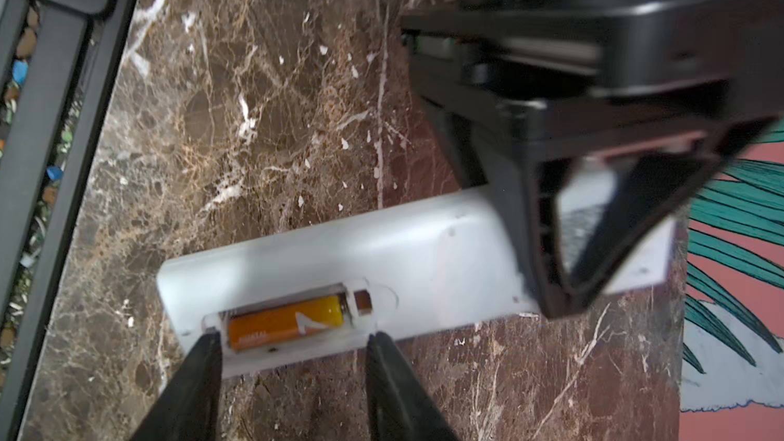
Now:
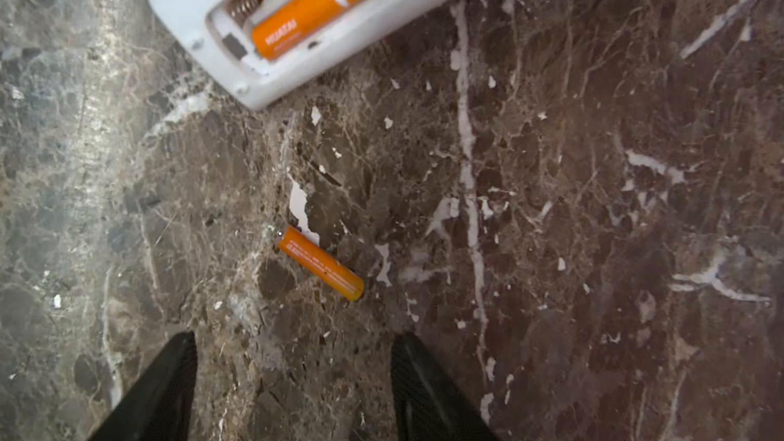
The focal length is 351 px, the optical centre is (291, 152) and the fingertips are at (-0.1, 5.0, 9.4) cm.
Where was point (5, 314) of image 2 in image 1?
[93, 332]
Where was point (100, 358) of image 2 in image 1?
[154, 363]
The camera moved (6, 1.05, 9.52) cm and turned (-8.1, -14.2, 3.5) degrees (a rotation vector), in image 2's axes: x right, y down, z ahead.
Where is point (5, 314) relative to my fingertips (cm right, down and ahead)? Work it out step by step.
Same point in image 1: (93, 332)
Lens distortion: small
With the camera's turn undone = (93, 332) rotated by (8.1, 14.2, -3.5) degrees = (211, 267)
Disparity in x = 211 - 5 = 206 px
Pixels from centre = 211 - 291 = -80 px
Depth = (focal length * move right - pixels from centre * move ahead) / disparity = (351 * 6 - (-80) * 9.52) / 206 = (2106 - (-761.6)) / 206 = 2867.6 / 206 = 13.9 cm
Right of the camera ~ -11.4 cm
Down from the camera ~ 6.0 cm
Offset = (right, down, depth) - fingertips = (-11.4, 6.0, 13.9) - (-0.1, 5.0, 9.4) = (-11.3, 1.0, 4.5) cm
Is that point where the fingertips would close? no
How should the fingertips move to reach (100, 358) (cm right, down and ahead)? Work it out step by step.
Same point in image 1: (154, 363)
Lens distortion: small
With the camera's turn undone = (154, 363) rotated by (8.1, 14.2, -3.5) degrees = (263, 295)
Disparity in x = 263 - 100 = 163 px
Pixels from centre = 263 - 291 = -28 px
Depth = (focal length * move right - pixels from centre * move ahead) / disparity = (351 * 6 - (-28) * 9.52) / 163 = (2106 - (-266.56)) / 163 = 2372.56 / 163 = 14.6 cm
Right of the camera ~ -8.0 cm
Down from the camera ~ 8.1 cm
Offset = (right, down, depth) - fingertips = (-8.0, 8.1, 14.6) - (-0.1, 5.0, 9.4) = (-7.9, 3.1, 5.2) cm
Is that point where the fingertips would close? no
